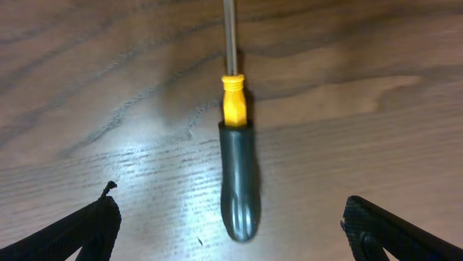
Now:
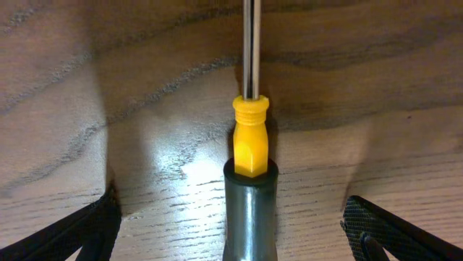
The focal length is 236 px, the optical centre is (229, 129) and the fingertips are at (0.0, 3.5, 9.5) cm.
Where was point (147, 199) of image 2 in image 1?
[165, 156]
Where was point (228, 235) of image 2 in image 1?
[224, 176]
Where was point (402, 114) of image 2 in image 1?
[334, 86]
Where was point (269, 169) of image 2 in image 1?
[248, 122]
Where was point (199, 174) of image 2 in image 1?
[202, 135]
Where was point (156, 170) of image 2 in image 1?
[171, 133]
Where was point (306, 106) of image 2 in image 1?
[270, 81]
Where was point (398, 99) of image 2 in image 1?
[330, 75]
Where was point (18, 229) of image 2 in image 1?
[72, 184]
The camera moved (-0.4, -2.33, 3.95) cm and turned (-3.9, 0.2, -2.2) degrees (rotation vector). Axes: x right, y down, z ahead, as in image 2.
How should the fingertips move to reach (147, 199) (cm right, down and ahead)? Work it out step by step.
Same point in image 1: (165, 156)
Lens distortion: small
With the camera's turn undone = (165, 156) rotated by (3.9, -0.2, 2.2) degrees = (164, 137)
Shift in y = 137 − 199 = -62 px
Pixels from centre = 137 − 129 = 8 px
Depth = (focal length × move down − pixels from centre × move ahead) ÷ shift = (236 × (-2.33) − 8 × 3.95) ÷ (-62) = (-549.88 − 31.6) ÷ (-62) = -581.48 ÷ (-62) = 9.4 cm
Right of the camera = (x − centre x) × depth ÷ focal length = (147 − 229) × 9.4 ÷ 236 = -3.3 cm
Down from the camera = (y − centre y) × depth ÷ focal length = (199 − 129) × 9.4 ÷ 236 = 2.8 cm
Offset = (right, down, depth) − fingertips = (-3.3, 2.8, 9.4) − (0.0, 3.5, 9.5) = (-3.3, -0.7, -0.1) cm
Would the fingertips close on that exact spot? maybe
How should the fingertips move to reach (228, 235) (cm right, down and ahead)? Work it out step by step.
Same point in image 1: (224, 176)
Lens distortion: small
With the camera's turn undone = (224, 176) rotated by (3.9, -0.2, 2.2) degrees = (222, 159)
Shift in y = 159 − 235 = -76 px
Pixels from centre = 159 − 129 = 30 px
Depth = (focal length × move down − pixels from centre × move ahead) ÷ shift = (236 × (-2.33) − 30 × 3.95) ÷ (-76) = (-549.88 − 118.5) ÷ (-76) = -668.38 ÷ (-76) = 8.8 cm
Right of the camera = (x − centre x) × depth ÷ focal length = (228 − 229) × 8.8 ÷ 236 = 0.0 cm
Down from the camera = (y − centre y) × depth ÷ focal length = (235 − 129) × 8.8 ÷ 236 = 4.0 cm
Offset = (right, down, depth) − fingertips = (0.0, 4.0, 8.8) − (0.0, 3.5, 9.5) = (0.0, 0.5, -0.7) cm
Would the fingertips close on that exact spot? yes
